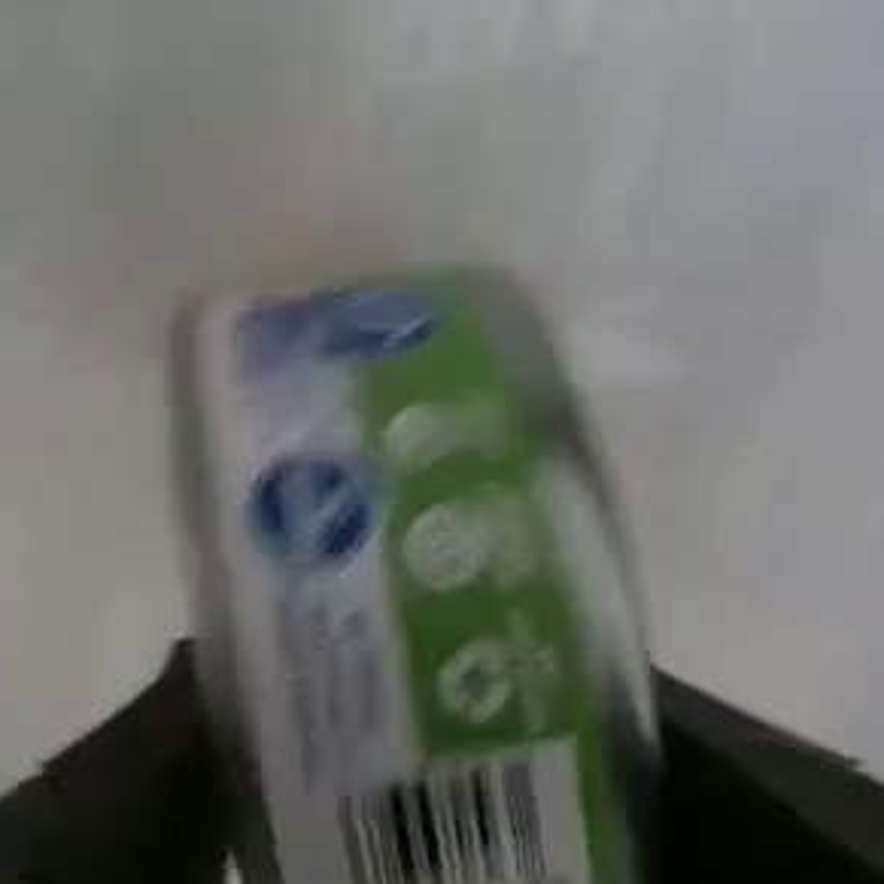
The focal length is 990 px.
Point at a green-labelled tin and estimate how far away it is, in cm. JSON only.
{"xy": [417, 654], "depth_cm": 7.6}
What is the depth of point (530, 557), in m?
0.077
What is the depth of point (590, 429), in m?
0.155
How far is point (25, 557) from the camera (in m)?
0.155
